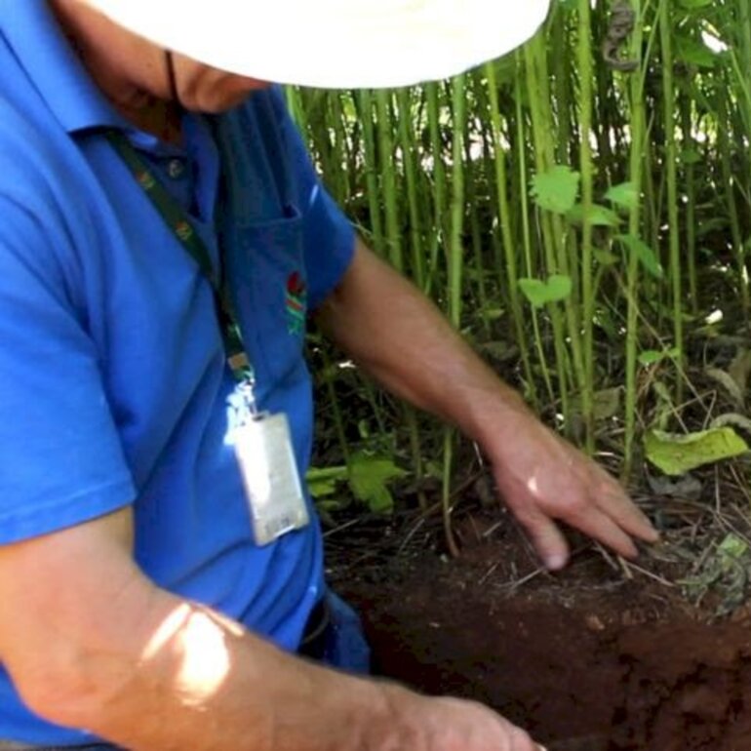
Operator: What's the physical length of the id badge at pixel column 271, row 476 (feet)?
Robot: Best guess, 0.3 feet.
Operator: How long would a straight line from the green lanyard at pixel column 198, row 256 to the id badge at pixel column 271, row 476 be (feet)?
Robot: I'd say 0.7 feet.
